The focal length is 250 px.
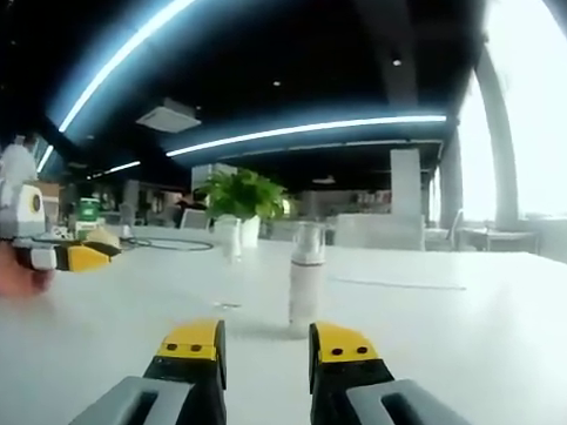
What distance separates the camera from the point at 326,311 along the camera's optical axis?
32.0cm

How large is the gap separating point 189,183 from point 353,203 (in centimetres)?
332.6

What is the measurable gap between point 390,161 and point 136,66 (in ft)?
16.003

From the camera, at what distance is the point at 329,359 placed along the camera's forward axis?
0.076 metres

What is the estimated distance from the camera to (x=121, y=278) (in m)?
0.372

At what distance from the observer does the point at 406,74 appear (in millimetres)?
2493

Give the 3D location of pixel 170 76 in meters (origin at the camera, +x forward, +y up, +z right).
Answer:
(2.746, 1.815, -1.505)

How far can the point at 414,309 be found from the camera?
30.6 centimetres

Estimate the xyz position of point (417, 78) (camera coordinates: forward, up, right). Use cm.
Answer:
(255.3, 171.9, 174.8)

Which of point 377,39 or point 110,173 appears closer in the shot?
point 377,39

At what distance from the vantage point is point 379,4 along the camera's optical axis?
5.141ft

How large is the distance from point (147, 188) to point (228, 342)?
5337 millimetres

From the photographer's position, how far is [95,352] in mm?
144

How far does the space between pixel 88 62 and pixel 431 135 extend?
570.5 centimetres

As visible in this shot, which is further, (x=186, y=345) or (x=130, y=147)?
(x=130, y=147)

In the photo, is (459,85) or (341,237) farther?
(459,85)

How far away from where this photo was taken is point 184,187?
475.5 centimetres

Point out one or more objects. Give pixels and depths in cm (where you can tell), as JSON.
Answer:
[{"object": "pump bottle", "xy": [305, 289], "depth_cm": 24.3}, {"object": "white table", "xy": [500, 326]}]
